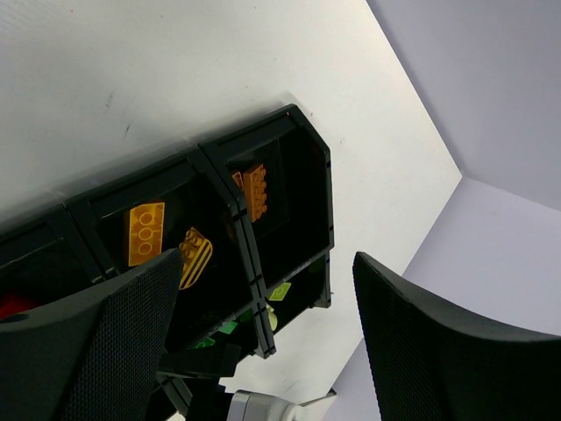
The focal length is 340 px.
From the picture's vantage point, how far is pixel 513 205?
0.82 m

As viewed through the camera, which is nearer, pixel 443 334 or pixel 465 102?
pixel 443 334

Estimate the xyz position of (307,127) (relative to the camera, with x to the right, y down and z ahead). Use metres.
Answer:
(0.029, -0.090, 0.364)

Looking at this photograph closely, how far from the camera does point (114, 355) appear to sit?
90 millimetres

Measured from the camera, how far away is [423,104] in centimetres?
60.4

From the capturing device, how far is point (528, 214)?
0.80 metres

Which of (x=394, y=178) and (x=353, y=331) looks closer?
(x=394, y=178)

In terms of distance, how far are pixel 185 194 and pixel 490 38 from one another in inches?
14.54

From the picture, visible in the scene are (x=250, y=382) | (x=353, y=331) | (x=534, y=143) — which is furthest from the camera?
(x=353, y=331)

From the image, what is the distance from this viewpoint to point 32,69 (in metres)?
0.24

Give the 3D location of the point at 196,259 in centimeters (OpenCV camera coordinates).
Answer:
(-8.9, 5.0, 36.9)

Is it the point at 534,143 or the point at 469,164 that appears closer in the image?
the point at 534,143

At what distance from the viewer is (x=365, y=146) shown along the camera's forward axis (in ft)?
1.77

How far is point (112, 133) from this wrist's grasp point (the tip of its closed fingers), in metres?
0.21

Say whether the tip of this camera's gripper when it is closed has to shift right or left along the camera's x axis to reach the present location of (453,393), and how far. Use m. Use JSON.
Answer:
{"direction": "right", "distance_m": 0.039}

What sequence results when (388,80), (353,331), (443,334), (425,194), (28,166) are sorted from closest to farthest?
1. (443,334)
2. (28,166)
3. (388,80)
4. (425,194)
5. (353,331)

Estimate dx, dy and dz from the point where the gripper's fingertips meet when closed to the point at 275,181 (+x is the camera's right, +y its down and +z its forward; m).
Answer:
(0.001, -0.057, 0.288)

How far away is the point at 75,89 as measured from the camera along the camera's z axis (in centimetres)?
25.9

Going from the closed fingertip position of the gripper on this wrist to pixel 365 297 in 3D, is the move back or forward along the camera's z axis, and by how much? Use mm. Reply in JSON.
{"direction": "back", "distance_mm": 24}

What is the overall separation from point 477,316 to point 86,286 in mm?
338

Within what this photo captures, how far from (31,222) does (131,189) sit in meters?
0.07

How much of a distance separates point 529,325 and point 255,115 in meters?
0.78

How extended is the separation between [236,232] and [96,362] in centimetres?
24.3

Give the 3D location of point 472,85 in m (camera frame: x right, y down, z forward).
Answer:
(0.271, -0.178, 0.476)

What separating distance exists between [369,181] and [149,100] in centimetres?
40.4

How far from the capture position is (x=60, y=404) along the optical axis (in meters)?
0.07

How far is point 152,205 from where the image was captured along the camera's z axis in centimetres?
31.9
